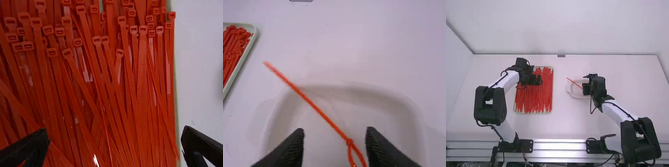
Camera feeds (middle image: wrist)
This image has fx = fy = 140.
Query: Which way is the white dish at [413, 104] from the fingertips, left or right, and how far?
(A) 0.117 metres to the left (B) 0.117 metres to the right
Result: B
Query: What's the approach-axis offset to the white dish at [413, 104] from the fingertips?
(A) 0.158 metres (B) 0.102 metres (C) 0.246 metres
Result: B
